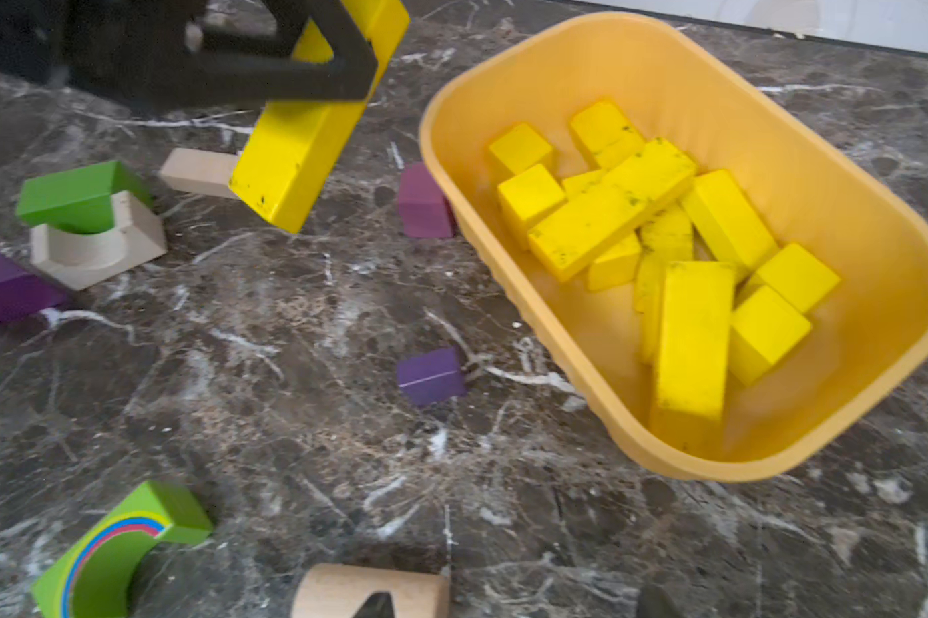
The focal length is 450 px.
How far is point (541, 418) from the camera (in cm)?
24.0
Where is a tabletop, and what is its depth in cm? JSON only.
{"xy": [778, 584], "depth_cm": 20.2}
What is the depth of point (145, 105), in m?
0.108
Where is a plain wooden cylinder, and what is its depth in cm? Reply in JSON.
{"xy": [334, 604], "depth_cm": 18.4}
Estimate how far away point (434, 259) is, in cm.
28.5
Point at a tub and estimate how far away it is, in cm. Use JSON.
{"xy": [901, 374], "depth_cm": 16.9}
